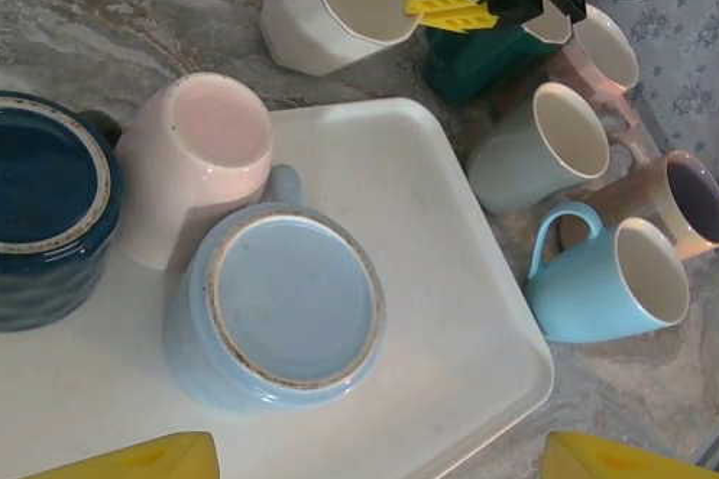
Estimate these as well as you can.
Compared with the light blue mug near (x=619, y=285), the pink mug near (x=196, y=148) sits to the left in the photo.
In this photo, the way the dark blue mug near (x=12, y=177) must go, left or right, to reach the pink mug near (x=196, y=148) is right.
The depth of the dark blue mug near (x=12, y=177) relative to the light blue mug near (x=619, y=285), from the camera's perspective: closer.
